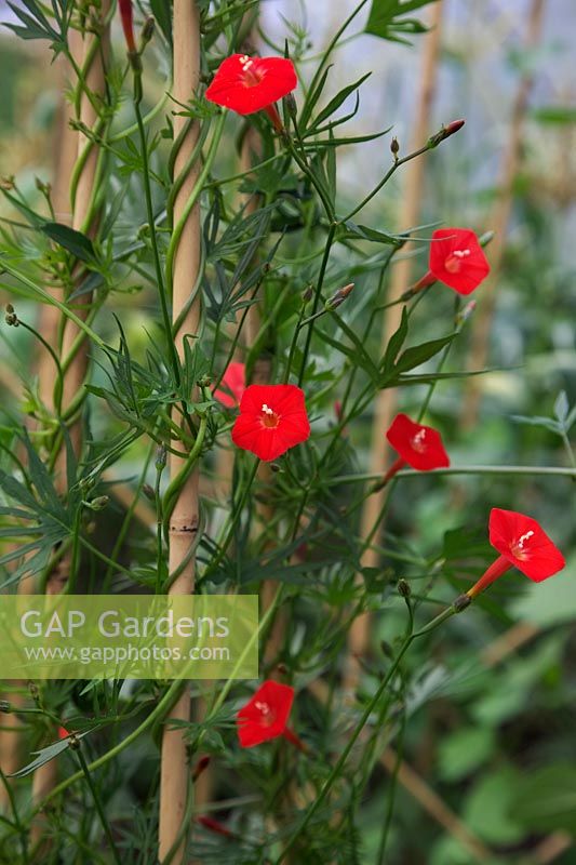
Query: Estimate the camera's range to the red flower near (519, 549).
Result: Its depth is about 25.6 inches.
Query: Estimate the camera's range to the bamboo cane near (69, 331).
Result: Its depth is about 29.7 inches.
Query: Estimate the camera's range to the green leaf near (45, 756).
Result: Its depth is about 23.6 inches.
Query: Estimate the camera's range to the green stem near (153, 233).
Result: Its depth is about 24.5 inches.
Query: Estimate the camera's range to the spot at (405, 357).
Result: Its depth is about 26.7 inches.
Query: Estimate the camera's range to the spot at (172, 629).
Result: Its depth is about 26.4 inches.
